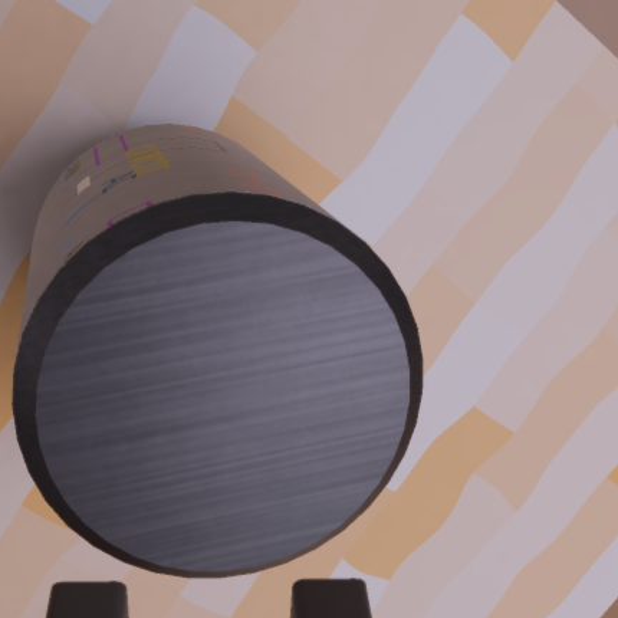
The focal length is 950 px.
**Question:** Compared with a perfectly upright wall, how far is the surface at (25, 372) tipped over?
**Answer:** 45 degrees

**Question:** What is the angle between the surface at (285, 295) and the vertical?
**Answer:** 90 degrees

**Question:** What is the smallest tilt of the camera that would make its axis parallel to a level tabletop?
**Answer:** 68 degrees

